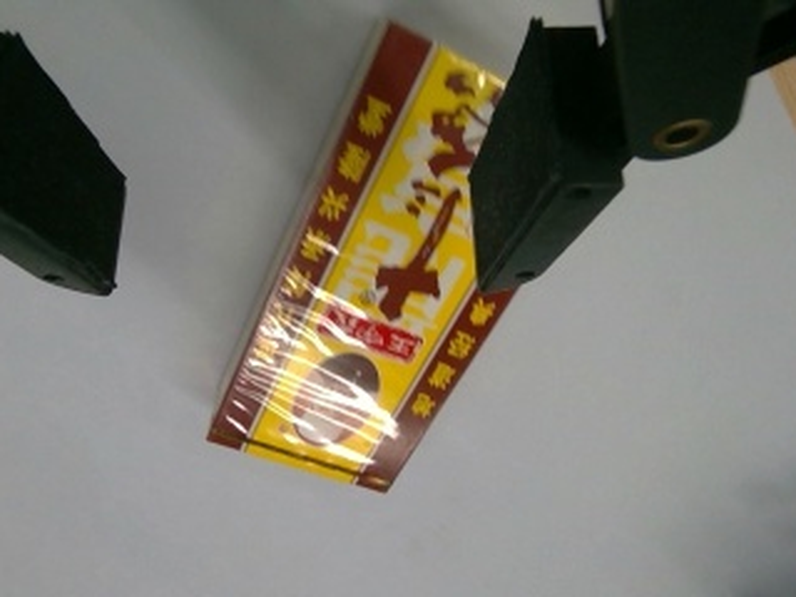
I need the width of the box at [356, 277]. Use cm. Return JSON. {"value_cm": 6.0}
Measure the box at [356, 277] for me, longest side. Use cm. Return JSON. {"value_cm": 12.0}
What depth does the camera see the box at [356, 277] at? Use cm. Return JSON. {"value_cm": 13.7}
